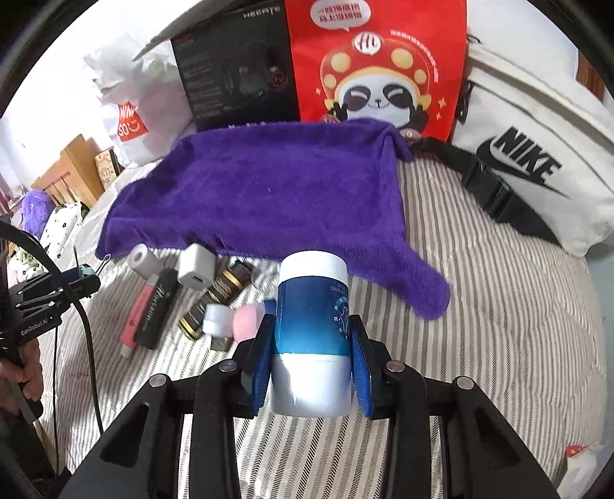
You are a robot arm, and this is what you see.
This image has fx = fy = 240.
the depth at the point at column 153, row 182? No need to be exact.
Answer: About 27 centimeters.
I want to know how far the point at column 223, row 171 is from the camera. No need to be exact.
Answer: About 29 centimeters.
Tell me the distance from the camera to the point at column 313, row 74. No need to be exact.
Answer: About 24 centimeters.
